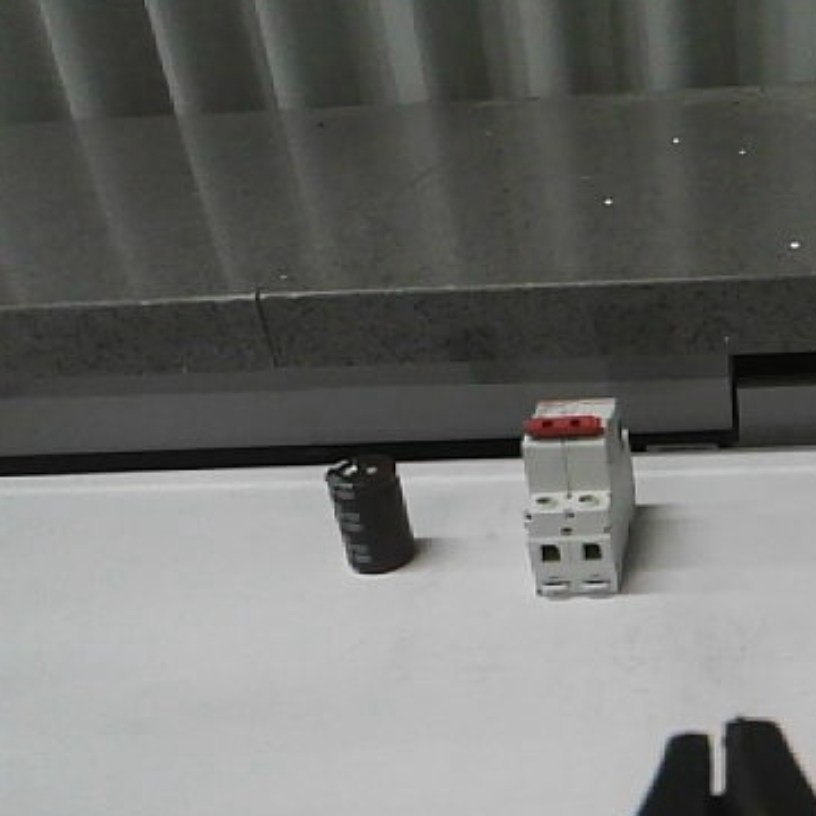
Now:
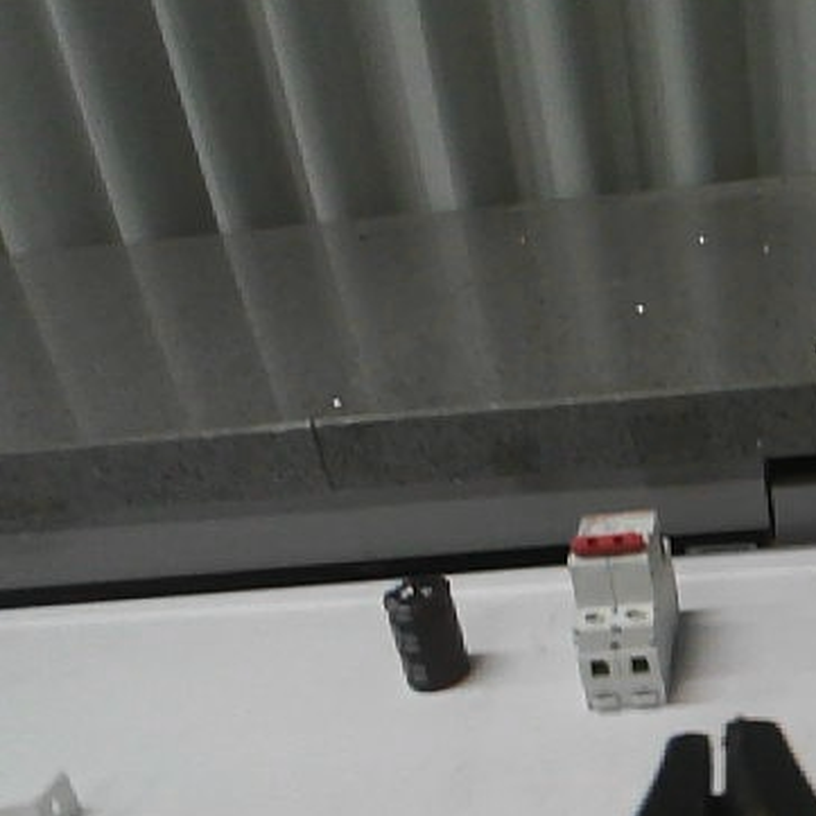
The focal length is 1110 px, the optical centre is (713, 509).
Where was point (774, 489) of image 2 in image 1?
[739, 389]
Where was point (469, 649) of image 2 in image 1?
[414, 533]
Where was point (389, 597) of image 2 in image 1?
[332, 474]
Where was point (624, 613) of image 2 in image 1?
[578, 499]
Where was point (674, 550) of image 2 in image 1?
[634, 446]
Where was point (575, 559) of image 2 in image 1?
[529, 441]
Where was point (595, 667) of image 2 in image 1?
[545, 552]
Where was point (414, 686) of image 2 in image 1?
[356, 567]
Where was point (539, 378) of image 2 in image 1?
[499, 261]
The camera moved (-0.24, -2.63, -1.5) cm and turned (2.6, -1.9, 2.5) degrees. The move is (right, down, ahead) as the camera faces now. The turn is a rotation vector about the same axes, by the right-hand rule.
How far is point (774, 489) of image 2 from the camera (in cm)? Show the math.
Match in image 1: (739, 389)
Lens distortion: small
Corrected for the turn = (739, 389) rotated by (-2.6, 1.9, -2.5) degrees = (772, 438)
Shift in y = 438 − 489 = -51 px
Pixels from centre = 438 − 509 = -71 px
Depth = (focal length × move down − pixels from centre × move ahead) ÷ shift = (1110 × (-2.63) − (-71) × (-1.5)) ÷ (-51) = (-2919.3 − 106.5) ÷ (-51) = -3025.8 ÷ (-51) = 59.3 cm
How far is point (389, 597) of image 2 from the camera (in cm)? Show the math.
Match in image 1: (332, 474)
Lens distortion: small
Corrected for the turn = (332, 474) rotated by (-2.6, 1.9, -2.5) degrees = (373, 540)
Shift in y = 540 − 597 = -57 px
Pixels from centre = 540 − 509 = 31 px
Depth = (focal length × move down − pixels from centre × move ahead) ÷ shift = (1110 × (-2.63) − 31 × (-1.5)) ÷ (-57) = (-2919.3 − (-46.5)) ÷ (-57) = -2872.8 ÷ (-57) = 50.4 cm
